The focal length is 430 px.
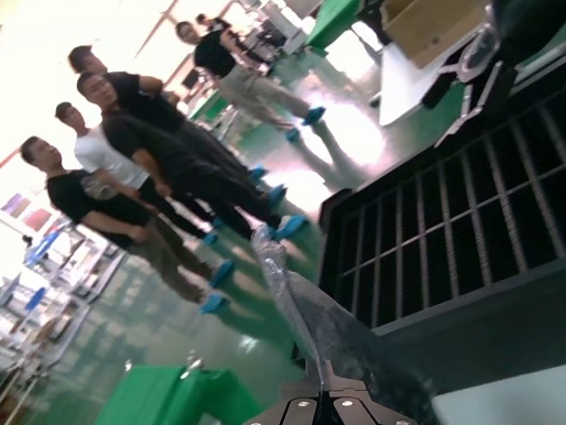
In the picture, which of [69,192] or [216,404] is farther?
[69,192]

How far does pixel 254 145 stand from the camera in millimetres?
5084

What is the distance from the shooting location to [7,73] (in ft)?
20.45

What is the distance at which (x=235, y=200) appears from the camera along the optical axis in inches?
105.88

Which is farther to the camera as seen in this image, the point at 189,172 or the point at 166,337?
the point at 166,337

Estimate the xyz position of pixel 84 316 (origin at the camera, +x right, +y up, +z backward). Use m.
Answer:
(-2.853, -1.496, -6.201)

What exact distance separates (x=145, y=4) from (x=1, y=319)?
4938mm

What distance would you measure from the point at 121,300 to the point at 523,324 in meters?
5.36

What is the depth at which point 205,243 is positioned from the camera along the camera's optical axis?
424.1cm

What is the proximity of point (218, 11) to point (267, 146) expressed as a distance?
3.15 metres

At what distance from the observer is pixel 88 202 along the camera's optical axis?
2.67m

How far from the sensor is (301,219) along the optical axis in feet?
9.27

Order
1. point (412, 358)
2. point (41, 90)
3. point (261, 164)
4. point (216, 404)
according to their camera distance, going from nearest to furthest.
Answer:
point (412, 358)
point (216, 404)
point (261, 164)
point (41, 90)

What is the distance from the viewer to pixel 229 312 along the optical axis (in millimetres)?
2951

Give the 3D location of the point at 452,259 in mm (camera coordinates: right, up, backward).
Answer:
(207, -57, -526)

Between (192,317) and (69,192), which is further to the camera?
(192,317)

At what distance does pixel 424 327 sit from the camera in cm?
46.3

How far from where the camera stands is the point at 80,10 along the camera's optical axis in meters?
6.35

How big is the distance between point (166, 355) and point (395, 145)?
2.24 m

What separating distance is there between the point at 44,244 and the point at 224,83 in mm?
4136

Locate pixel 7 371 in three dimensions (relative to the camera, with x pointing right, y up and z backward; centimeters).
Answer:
(-352.1, -203.3, -549.6)

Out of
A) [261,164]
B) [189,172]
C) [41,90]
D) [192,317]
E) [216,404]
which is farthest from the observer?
[41,90]

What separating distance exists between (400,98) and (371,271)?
27.51 inches
